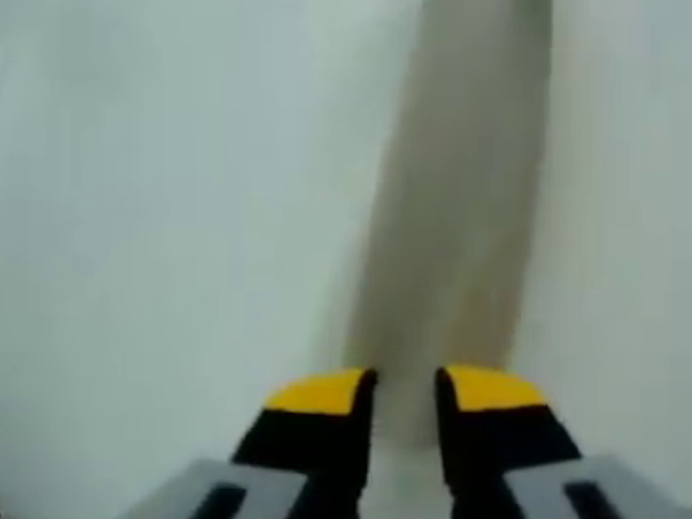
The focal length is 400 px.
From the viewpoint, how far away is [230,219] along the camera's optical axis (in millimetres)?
166

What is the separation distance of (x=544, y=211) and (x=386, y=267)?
7.5 centimetres

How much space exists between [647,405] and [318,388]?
0.157 metres

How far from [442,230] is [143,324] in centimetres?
14.1

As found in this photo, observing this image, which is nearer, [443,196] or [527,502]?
[527,502]

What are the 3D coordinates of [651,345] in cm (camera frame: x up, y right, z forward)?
(-4.7, 13.7, 14.2)

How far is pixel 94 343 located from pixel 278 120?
0.482ft

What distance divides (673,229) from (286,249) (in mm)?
181

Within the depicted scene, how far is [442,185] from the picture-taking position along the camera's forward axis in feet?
0.434

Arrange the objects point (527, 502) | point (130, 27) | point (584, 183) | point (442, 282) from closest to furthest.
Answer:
point (527, 502)
point (442, 282)
point (584, 183)
point (130, 27)

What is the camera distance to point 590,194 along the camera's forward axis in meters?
0.148

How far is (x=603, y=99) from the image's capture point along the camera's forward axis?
0.148 m

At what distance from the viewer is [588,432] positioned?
0.144m

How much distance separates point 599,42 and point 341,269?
6.72 inches

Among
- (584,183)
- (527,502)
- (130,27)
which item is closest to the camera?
(527,502)

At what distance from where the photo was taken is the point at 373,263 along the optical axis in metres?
0.133

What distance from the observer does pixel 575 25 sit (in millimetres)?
151

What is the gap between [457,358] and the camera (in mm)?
126

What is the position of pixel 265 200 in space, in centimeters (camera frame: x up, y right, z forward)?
(2.4, -3.4, 16.4)

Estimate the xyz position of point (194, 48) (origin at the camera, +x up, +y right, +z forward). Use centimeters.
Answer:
(10.3, -8.2, 17.3)

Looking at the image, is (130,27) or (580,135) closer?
(580,135)

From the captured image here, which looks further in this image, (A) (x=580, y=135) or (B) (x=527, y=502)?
(A) (x=580, y=135)

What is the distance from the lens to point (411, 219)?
0.133 meters
